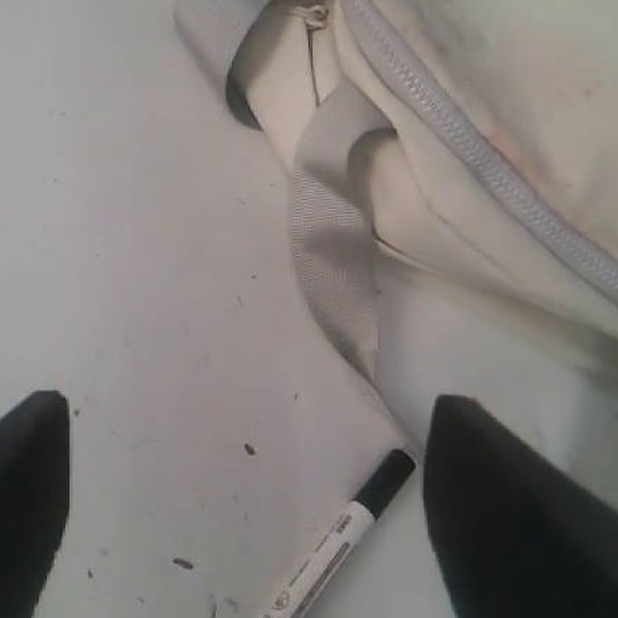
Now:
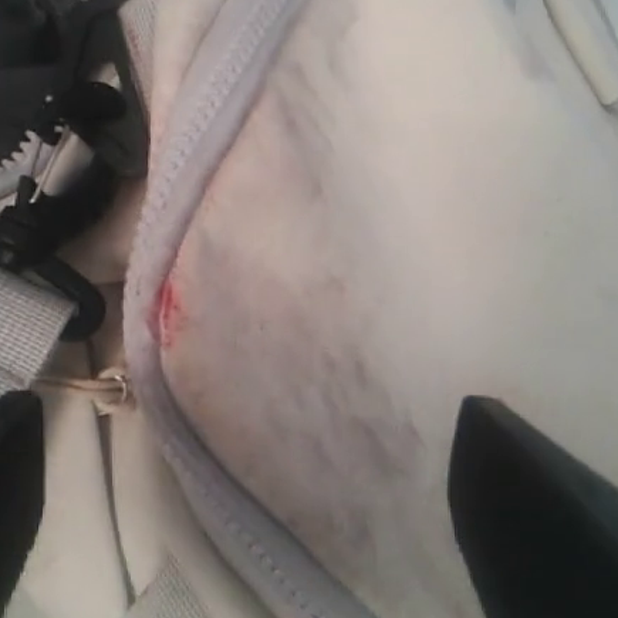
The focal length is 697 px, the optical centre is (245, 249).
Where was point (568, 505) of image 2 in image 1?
on the gripper
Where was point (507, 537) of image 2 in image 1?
on the gripper
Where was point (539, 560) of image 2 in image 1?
on the gripper
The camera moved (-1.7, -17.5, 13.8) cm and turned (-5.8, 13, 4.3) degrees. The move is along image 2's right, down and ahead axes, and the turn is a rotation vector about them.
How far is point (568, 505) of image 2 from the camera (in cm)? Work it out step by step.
Match in image 1: it moves with the camera, so can't triangulate
Estimated depth ≈ 8.4 cm
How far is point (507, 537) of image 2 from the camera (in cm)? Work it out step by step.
Match in image 1: it moves with the camera, so can't triangulate
Estimated depth ≈ 9.9 cm
